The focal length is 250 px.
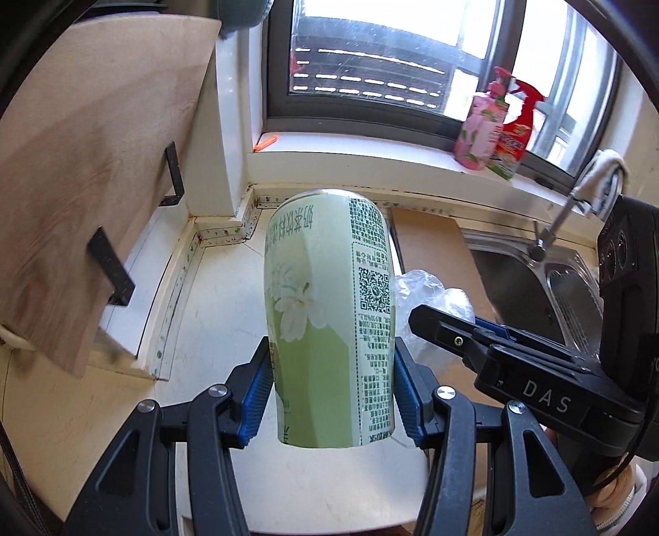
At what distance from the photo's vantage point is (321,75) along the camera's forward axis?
0.43 metres

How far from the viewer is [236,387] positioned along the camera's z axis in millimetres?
78

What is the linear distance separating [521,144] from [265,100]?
23.42 inches

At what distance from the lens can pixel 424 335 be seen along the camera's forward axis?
5.27 inches

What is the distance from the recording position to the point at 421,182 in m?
0.48

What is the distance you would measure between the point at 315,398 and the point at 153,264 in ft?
1.06

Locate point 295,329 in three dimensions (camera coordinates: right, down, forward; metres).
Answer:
(-0.011, 0.017, 0.086)

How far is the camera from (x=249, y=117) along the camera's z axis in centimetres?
36.0

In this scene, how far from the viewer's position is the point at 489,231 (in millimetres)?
534

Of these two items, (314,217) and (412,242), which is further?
(412,242)

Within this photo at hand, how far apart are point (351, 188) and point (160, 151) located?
14.51 inches

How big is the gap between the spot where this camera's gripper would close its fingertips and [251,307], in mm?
244

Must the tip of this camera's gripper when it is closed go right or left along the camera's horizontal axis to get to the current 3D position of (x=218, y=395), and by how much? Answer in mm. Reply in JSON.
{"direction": "left", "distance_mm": 35}

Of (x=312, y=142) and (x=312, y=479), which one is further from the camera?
(x=312, y=142)

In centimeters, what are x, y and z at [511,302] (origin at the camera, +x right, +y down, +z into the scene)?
(49.7, 6.0, 55.8)

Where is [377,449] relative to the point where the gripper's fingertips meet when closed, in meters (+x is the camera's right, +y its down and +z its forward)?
(0.058, 0.164, 0.116)

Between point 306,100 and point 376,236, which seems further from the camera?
point 306,100

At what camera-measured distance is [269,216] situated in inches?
18.53

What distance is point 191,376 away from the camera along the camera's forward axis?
0.28 meters

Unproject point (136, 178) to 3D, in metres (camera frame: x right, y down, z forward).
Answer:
(-0.171, -0.091, 0.167)

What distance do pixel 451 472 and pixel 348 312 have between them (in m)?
0.06

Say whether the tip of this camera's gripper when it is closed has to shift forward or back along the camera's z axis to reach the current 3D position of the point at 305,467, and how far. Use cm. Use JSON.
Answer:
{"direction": "forward", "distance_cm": 9.7}

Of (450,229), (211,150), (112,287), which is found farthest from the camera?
(450,229)

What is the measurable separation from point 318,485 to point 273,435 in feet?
0.26

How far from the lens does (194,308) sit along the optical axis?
33.7cm

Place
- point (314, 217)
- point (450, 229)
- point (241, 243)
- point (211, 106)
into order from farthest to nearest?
point (450, 229), point (241, 243), point (211, 106), point (314, 217)

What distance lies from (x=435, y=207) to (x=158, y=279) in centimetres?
55.3
